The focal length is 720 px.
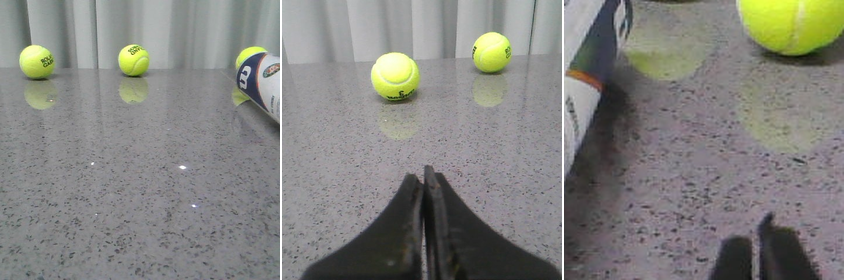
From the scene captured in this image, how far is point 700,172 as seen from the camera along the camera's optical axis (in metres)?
0.301

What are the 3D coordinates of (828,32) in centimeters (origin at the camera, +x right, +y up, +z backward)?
(6.9, 5.9, -39.0)

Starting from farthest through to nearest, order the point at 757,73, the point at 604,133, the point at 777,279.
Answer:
the point at 757,73, the point at 604,133, the point at 777,279

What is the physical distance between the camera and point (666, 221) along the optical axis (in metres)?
0.271

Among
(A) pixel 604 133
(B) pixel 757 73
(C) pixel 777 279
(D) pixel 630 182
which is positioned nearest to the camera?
(C) pixel 777 279

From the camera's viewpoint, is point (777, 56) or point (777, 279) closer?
point (777, 279)

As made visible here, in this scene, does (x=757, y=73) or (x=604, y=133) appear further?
(x=757, y=73)

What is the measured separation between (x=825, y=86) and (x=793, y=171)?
89mm

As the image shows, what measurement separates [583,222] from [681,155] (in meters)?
0.059

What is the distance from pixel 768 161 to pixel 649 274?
8.6 centimetres

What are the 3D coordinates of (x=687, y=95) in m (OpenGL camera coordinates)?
(-0.009, 0.023, -0.366)

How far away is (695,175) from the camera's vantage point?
0.299m

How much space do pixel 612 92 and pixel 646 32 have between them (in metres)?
0.088

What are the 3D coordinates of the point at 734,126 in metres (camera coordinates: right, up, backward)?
(0.014, 0.007, -0.337)

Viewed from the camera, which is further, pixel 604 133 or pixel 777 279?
pixel 604 133

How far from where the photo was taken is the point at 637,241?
0.857 feet

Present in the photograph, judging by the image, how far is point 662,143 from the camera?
322 mm

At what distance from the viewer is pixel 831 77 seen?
38.6 cm

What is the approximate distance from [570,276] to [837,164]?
4.83 inches

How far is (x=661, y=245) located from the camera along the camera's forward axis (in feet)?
0.848

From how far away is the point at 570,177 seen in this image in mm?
298

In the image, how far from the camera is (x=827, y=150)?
316 mm
